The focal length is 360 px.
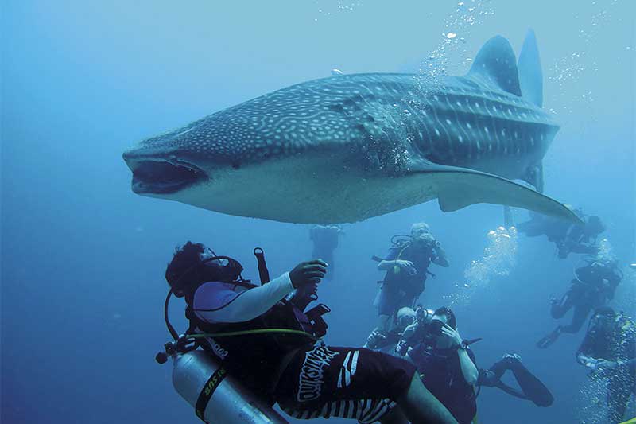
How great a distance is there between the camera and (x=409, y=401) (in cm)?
204

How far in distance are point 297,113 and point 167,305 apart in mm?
1872

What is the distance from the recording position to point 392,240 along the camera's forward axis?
954 cm

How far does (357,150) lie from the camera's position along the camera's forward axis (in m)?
2.36

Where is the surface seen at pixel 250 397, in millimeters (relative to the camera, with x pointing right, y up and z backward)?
(-378, -1031, -2023)

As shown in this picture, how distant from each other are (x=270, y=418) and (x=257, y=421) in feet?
0.24

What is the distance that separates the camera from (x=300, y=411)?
208cm

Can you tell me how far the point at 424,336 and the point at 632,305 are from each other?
3951 cm

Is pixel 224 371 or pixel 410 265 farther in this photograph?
pixel 410 265

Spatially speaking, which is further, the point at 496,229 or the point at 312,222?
the point at 496,229

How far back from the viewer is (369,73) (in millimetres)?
3250

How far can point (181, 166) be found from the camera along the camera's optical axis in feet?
6.61

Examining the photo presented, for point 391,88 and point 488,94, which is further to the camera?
point 488,94

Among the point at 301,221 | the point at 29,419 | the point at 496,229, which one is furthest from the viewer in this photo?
the point at 496,229

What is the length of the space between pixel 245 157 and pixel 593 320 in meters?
9.57

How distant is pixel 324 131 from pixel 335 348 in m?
1.30

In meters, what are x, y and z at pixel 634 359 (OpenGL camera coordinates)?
(5.80, -2.69, -6.66)

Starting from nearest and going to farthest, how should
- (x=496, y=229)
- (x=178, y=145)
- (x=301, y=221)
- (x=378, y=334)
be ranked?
(x=178, y=145), (x=301, y=221), (x=378, y=334), (x=496, y=229)

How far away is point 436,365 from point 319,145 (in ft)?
14.1

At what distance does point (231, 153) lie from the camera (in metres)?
1.95

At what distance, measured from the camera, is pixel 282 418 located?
200 centimetres

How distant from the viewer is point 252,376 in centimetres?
213

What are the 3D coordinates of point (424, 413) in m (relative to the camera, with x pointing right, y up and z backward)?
(0.59, -1.11, -2.00)
